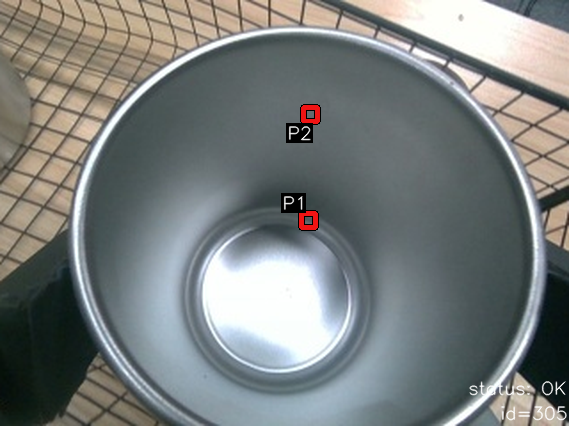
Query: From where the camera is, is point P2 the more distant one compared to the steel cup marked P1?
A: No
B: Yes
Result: A
